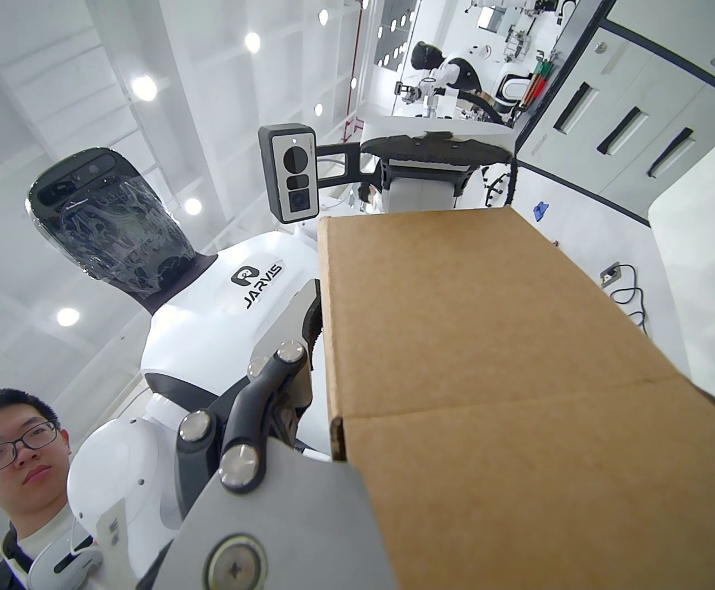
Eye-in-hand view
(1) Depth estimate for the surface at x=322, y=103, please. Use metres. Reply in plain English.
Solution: It's about 5.93 metres away.
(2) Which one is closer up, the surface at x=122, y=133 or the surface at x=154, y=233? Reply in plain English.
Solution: The surface at x=154, y=233 is the nearer one.
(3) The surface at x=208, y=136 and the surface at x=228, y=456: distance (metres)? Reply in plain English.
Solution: The distance is about 4.87 metres.
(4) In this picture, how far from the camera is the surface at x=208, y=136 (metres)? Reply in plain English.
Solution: Approximately 3.89 metres.
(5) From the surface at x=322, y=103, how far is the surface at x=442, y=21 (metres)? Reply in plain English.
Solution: That's roughly 2.81 metres.
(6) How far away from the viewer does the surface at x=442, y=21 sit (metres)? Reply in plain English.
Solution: Somewhere near 4.76 metres.
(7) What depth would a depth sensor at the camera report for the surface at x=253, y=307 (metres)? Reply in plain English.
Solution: Roughly 0.32 metres from the viewpoint.
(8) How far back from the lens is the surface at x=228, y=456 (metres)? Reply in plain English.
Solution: It's 0.06 metres away.
